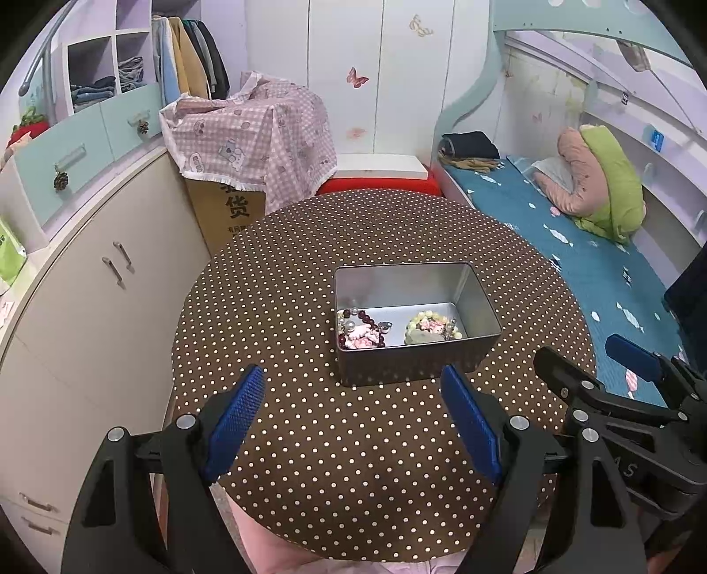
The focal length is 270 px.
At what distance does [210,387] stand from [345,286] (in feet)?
0.587

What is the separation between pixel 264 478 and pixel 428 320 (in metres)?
0.233

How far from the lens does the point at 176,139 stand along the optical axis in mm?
740

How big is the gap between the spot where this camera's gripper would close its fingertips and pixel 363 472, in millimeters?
132

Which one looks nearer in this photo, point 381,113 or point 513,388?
point 513,388

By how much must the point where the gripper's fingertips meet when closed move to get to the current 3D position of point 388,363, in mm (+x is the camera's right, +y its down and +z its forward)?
(28, 20, 89)

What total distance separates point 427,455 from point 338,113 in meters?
1.675

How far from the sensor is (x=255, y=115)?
2.380ft

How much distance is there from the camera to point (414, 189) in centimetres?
139.1

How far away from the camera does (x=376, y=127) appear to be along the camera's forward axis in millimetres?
1426

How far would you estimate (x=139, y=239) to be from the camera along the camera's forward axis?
2.236 feet

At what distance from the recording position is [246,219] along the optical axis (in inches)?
41.69

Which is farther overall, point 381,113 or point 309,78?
point 381,113

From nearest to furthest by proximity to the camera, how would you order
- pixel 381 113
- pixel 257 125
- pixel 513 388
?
pixel 513 388, pixel 257 125, pixel 381 113

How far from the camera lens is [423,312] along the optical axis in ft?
0.982

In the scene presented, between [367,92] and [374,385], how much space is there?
161.4cm

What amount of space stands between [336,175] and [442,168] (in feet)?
2.018

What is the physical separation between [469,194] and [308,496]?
1.311 meters

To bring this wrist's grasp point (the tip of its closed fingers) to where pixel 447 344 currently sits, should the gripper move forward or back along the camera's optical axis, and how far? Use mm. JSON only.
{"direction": "forward", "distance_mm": 76}

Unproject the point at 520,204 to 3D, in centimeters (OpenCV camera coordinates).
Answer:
(81.2, -45.0, 110.8)

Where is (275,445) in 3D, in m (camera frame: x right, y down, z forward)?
(-0.070, 0.132, 0.211)

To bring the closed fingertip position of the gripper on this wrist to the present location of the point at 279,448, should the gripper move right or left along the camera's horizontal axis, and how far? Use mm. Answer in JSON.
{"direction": "left", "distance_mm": 66}

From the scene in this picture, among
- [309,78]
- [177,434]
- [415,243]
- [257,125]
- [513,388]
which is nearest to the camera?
[177,434]

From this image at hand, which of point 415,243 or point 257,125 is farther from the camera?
point 257,125

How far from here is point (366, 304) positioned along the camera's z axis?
307 mm

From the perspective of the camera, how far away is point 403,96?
127.1 cm

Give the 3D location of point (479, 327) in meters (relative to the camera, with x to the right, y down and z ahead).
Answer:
(0.124, 0.031, 0.251)
